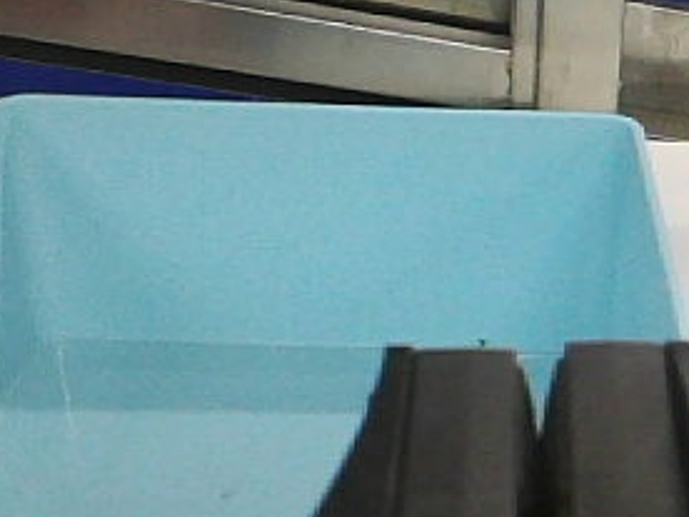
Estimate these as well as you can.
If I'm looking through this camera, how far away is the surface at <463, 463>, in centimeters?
9.6 cm.

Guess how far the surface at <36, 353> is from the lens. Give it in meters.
0.505 m.

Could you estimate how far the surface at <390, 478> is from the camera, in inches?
3.8 in.

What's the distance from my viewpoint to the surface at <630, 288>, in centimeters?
42.6 cm.

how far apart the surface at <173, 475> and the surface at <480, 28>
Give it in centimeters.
35.6 cm.

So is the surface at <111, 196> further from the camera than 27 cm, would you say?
Yep.

